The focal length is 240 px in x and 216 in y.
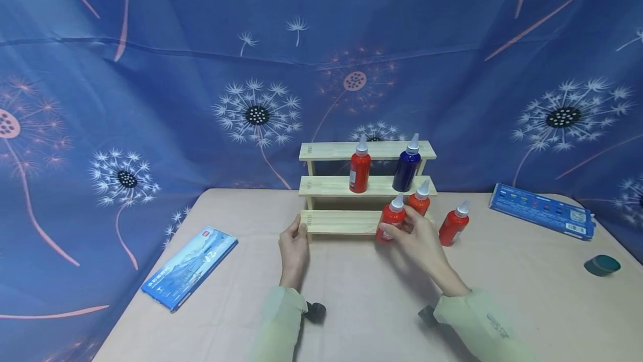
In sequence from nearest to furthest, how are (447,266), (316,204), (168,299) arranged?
(447,266), (168,299), (316,204)

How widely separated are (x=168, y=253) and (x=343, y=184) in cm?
44.1

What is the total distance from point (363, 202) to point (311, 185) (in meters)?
0.14

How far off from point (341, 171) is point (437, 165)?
24.5 cm

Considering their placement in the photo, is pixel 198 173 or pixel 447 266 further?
pixel 198 173

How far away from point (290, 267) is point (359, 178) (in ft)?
0.77

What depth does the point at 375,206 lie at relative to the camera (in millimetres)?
588

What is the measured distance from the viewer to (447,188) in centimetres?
69.9

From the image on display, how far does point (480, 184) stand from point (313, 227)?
49.7 cm

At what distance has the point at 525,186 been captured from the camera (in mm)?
676

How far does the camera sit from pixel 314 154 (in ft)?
1.80

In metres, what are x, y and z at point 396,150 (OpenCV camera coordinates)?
(0.167, -0.075, 0.536)

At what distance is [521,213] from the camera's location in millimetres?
592

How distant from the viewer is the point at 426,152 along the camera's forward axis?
1.770ft

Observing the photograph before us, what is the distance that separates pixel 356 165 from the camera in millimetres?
474

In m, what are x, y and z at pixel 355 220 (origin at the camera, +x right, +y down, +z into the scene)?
(0.077, 0.099, 0.548)

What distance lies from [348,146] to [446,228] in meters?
0.29

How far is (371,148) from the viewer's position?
1.772 feet

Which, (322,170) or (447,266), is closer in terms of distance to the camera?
(447,266)

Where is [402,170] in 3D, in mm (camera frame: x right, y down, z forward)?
(164, -23, 489)

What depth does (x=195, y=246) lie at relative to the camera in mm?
540

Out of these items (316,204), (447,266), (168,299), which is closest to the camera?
(447,266)

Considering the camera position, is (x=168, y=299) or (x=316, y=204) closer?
(x=168, y=299)
